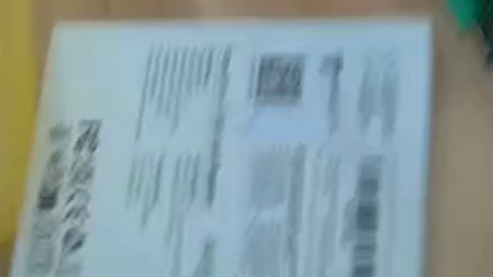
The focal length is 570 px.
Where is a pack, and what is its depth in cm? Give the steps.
Pixel: (229, 171)
Opposite edges: (36, 139), (428, 176)
Apparent size = sqrt((428 - 36)^2 + (176 - 139)^2) = 394 px
Actual size: about 11.4 cm
Distance = focal length * actual size / apparent size = 570 * 11.4 / 394 = 16.5 cm
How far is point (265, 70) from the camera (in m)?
0.157
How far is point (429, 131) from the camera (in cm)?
16.5
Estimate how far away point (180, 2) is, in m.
0.188
